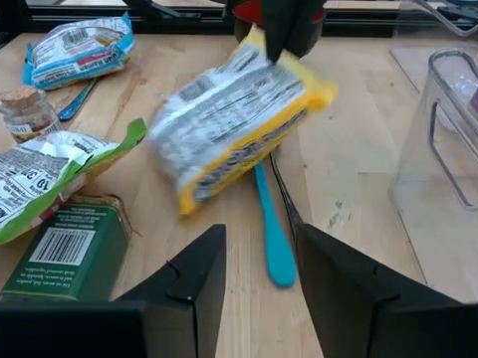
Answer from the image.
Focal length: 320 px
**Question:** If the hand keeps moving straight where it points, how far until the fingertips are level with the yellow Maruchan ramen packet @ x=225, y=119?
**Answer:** Approximately 5.9 in.

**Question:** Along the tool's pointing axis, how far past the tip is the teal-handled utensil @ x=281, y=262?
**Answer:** Around 3.4 in forward.

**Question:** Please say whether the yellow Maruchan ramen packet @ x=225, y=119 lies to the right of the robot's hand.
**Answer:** No

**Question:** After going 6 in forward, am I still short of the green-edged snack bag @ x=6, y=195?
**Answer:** No

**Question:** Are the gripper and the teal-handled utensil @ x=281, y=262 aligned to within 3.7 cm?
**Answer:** No

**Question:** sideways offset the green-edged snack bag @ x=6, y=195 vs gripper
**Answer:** 5.2 in to the left.

